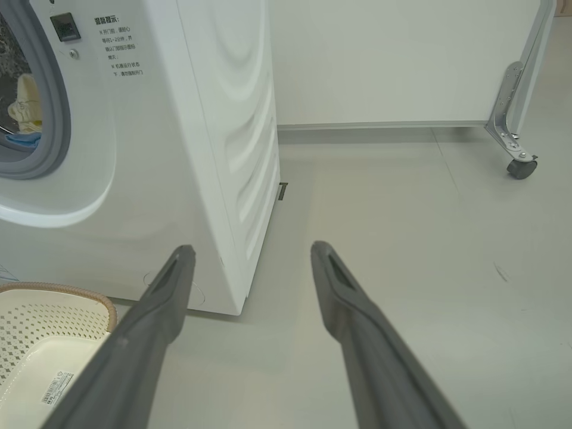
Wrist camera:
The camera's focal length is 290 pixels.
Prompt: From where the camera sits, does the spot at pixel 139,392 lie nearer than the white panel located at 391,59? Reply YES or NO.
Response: YES

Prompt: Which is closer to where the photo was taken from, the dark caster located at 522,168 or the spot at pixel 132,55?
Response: The nearer one is the spot at pixel 132,55.

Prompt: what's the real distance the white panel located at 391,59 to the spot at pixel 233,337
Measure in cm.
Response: 76.4 cm or so.

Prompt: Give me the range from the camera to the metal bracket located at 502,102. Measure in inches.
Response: Around 33.4 in.

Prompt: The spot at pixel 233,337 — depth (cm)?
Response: I'd estimate 51.3 cm.

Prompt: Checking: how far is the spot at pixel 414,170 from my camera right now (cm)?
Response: Depth: 83.8 cm.

